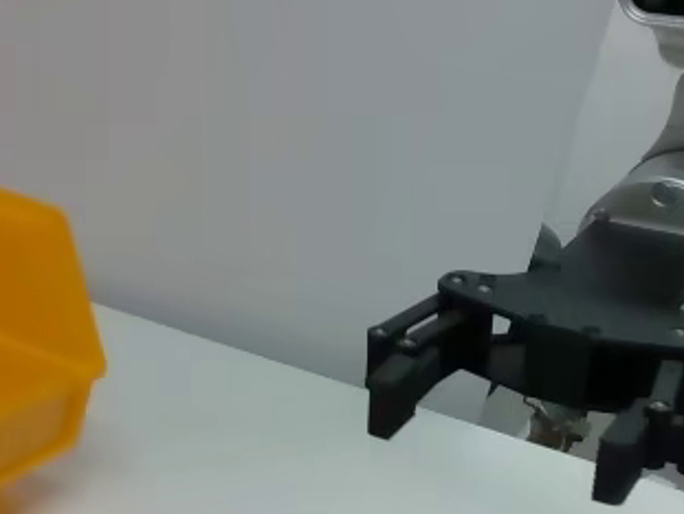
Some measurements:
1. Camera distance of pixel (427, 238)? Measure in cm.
approximately 86.6 centimeters
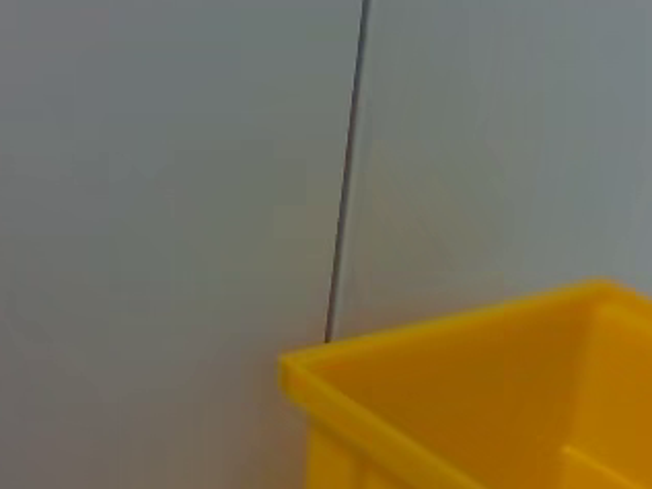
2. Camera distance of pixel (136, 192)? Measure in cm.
approximately 32.5 centimeters
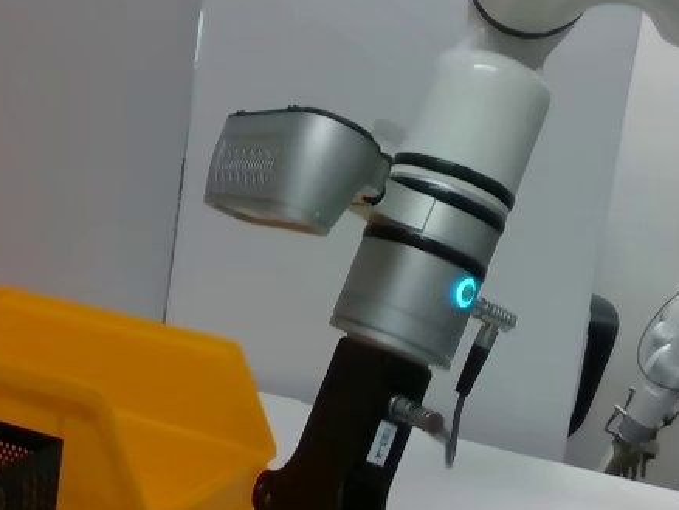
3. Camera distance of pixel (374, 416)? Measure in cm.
approximately 41.4 centimeters
